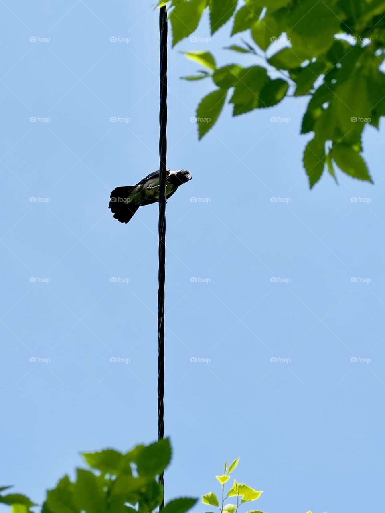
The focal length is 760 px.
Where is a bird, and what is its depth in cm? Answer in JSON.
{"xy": [144, 192], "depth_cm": 389.3}
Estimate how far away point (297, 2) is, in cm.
230.9
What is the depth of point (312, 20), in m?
2.242
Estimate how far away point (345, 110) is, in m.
2.255
